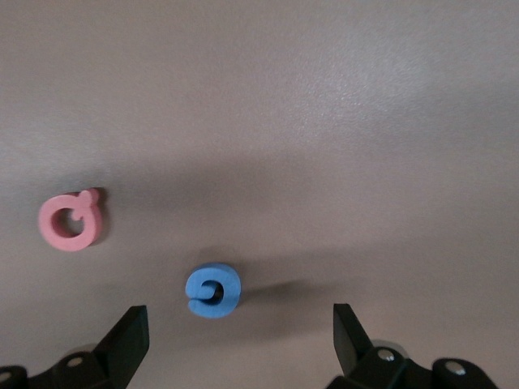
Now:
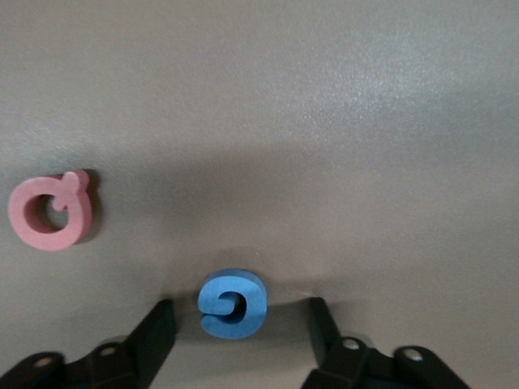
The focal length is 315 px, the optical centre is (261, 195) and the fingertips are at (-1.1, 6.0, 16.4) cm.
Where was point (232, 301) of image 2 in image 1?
[212, 287]
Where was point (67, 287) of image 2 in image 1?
[84, 280]
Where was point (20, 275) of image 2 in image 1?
[47, 271]
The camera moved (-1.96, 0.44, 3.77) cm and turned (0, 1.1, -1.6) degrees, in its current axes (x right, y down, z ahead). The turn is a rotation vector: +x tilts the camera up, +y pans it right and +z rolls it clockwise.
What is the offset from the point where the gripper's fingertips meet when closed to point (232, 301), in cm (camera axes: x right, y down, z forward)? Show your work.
Match in image 1: (212, 287)
Lens distortion: small
Without the rotation = (212, 287) rotated by (0, -1.1, 1.6) degrees = (203, 286)
Disparity in x = 203 − 232 = -29 px
Pixels from centre = 203 − 261 = -58 px
Depth = (focal length × move right − pixels from centre × move ahead) ÷ disparity = (315 × (-1.96) − (-58) × 3.77) ÷ (-29) = (-617.4 − (-218.66)) ÷ (-29) = -398.74 ÷ (-29) = 13.7 cm
Right of the camera = (x − centre x) × depth ÷ focal length = (232 − 261) × 13.7 ÷ 315 = -1.3 cm
Down from the camera = (y − centre y) × depth ÷ focal length = (301 − 195) × 13.7 ÷ 315 = 4.6 cm
From the fingertips = (right, down, depth) − fingertips = (-1.3, 4.6, 13.7) − (-1.1, 6.0, 16.4) = (-0.2, -1.4, -2.7) cm
Between the fingers? maybe
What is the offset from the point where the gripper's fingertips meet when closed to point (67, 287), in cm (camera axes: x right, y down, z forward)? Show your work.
Match in image 1: (84, 280)
Lens distortion: small
Without the rotation = (84, 280) rotated by (0, -1.1, 1.6) degrees = (74, 276)
Disparity in y = 276 − 287 = -11 px
Pixels from centre = 276 − 195 = 81 px
Depth = (focal length × move down − pixels from centre × move ahead) ÷ disparity = (315 × 0.44 − 81 × 3.77) ÷ (-11) = (138.6 − 305.37) ÷ (-11) = -166.77 ÷ (-11) = 15.2 cm
Right of the camera = (x − centre x) × depth ÷ focal length = (67 − 261) × 15.2 ÷ 315 = -9.4 cm
Down from the camera = (y − centre y) × depth ÷ focal length = (287 − 195) × 15.2 ÷ 315 = 4.4 cm
From the fingertips = (right, down, depth) − fingertips = (-9.4, 4.4, 15.2) − (-1.1, 6.0, 16.4) = (-8.3, -1.6, -1.2) cm
Between the fingers? no
